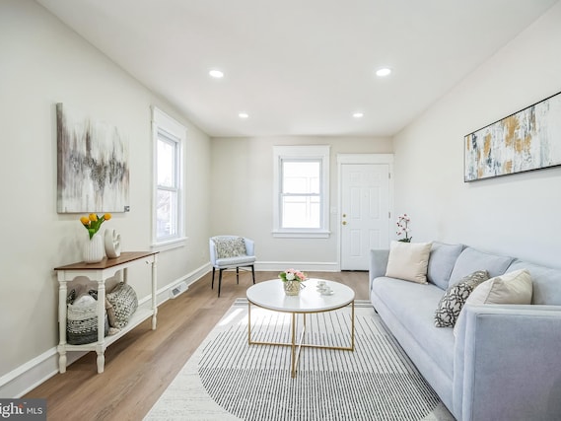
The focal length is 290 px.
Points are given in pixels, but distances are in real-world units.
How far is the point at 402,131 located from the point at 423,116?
0.86 meters

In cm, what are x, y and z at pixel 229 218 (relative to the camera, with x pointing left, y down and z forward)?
(95, 15, 548)

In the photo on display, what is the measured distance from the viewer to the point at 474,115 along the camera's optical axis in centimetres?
269

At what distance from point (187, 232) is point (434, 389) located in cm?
372

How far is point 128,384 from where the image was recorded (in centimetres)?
197

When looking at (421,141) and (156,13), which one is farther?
(421,141)

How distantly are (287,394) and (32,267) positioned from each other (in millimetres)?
1833

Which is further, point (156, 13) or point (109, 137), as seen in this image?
point (109, 137)

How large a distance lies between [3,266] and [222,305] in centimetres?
216

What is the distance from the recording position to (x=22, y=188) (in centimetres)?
189

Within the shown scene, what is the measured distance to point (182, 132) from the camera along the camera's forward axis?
424 centimetres

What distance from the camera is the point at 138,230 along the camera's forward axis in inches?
125

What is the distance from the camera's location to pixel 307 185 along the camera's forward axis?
5.42m

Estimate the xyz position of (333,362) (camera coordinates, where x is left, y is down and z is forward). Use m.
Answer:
(-0.41, 1.16, 2.18)

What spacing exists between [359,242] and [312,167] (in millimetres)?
1647

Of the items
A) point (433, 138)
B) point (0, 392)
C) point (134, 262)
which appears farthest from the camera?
point (433, 138)

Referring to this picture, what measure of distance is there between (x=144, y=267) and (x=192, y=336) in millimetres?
1025

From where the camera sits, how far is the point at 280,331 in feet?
9.06

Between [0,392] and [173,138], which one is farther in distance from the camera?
[173,138]

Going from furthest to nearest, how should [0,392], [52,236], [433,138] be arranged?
[433,138], [52,236], [0,392]

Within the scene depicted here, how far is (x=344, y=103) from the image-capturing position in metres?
3.61

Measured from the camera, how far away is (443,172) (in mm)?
3385

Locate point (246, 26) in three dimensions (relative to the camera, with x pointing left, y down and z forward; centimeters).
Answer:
(24, -135, 214)
